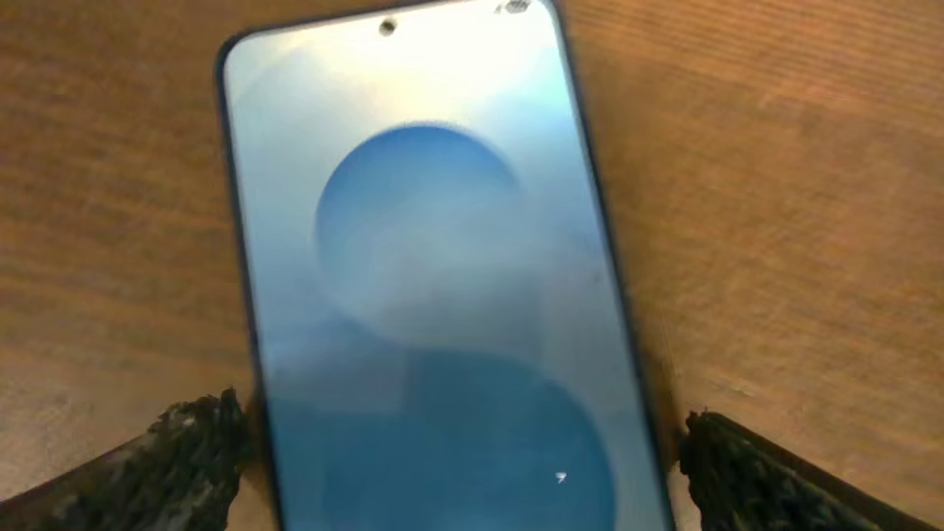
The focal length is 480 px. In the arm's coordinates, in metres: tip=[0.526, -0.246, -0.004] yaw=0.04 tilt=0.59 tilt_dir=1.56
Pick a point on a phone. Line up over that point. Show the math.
Phone: pixel (457, 415)
Where the gripper would land: (467, 432)
Error right in the picture: about -0.002 m
Error up in the picture: about 0.003 m
Picture right, in the arm's axes = (cos(yaw), sin(yaw)) = (cos(0.04), sin(0.04)) = (0.999, 0.040)
Picture up, in the arm's axes = (-sin(yaw), cos(yaw)) = (-0.040, 0.999)
Move = error right * picture right + error up * picture up = -0.002 * (0.999, 0.040) + 0.003 * (-0.040, 0.999) = (-0.002, 0.003) m
Goal = tip + move = (0.526, -0.246) + (-0.002, 0.003) = (0.524, -0.243) m
Length of the move = sqrt((-0.002)^2 + 0.003^2) = 0.004 m
Lined up before the move (within 0.02 m)? 0.004 < 0.02, so yes
